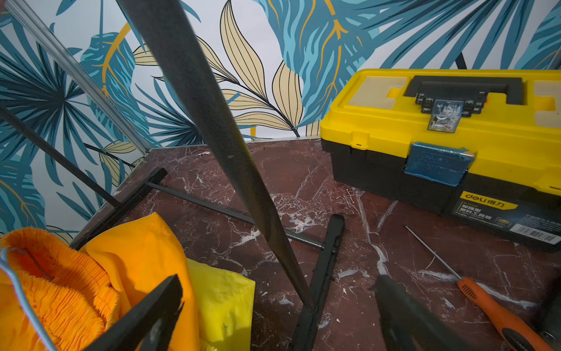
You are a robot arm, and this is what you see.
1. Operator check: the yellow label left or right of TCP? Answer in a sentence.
Relative to the end effector, the yellow label falls on the right.
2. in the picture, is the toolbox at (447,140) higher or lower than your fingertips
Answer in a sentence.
The toolbox at (447,140) is higher in the picture.
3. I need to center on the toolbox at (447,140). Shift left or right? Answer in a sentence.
To grasp the toolbox, the jaws have to slide right.
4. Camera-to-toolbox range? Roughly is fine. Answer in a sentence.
The distance from the camera to the toolbox is 10 inches.
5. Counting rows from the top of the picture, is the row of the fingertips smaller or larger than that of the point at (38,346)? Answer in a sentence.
The row number is smaller for the fingertips.
